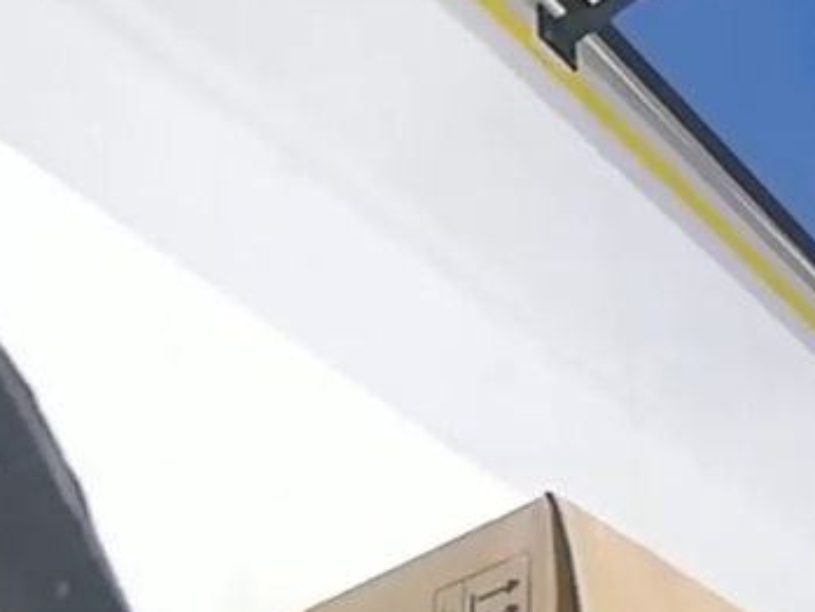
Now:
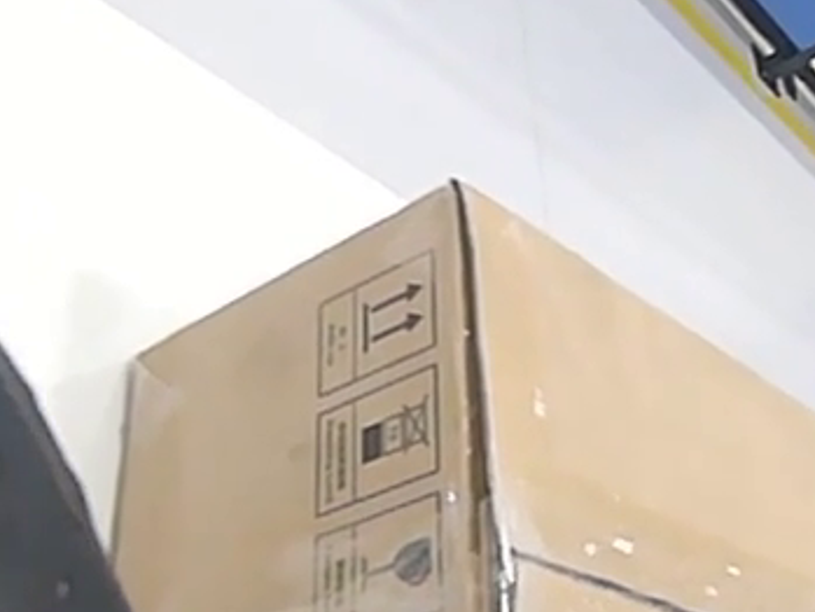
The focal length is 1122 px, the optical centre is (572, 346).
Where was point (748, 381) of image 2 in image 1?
out of view
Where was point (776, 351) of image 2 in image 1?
out of view
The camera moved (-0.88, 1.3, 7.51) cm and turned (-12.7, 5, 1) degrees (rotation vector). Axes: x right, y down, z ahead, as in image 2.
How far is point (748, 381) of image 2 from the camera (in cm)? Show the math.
Same point in image 1: out of view, so can't triangulate
Depth by eye ≈ 45.9 cm
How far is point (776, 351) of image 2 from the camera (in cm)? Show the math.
Same point in image 1: out of view, so can't triangulate
Depth by eye ≈ 271.9 cm
